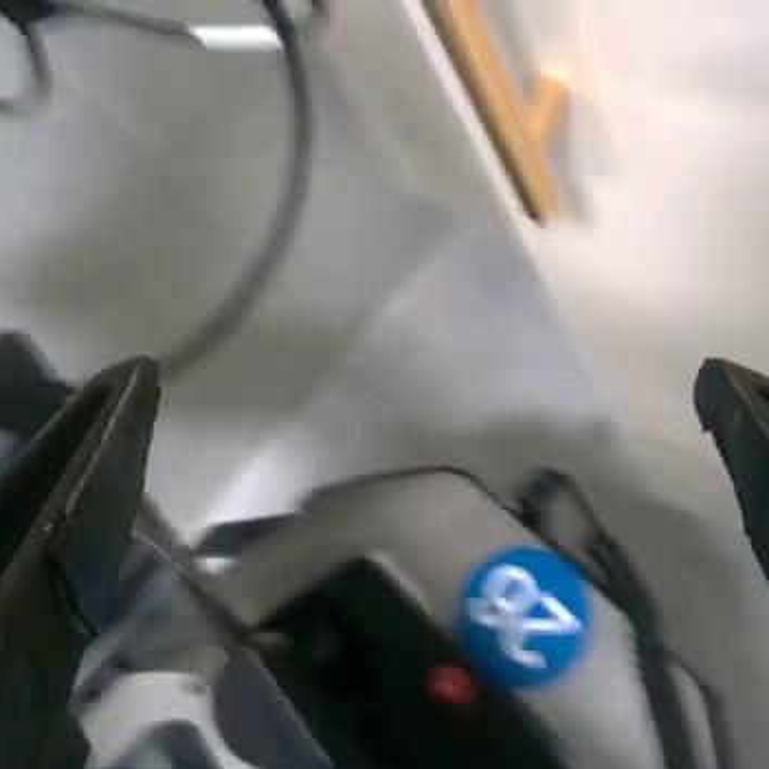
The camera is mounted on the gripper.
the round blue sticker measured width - 9.1cm
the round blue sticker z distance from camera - 51.0cm
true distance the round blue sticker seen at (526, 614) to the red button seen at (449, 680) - 7.2cm
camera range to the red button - 51.3cm
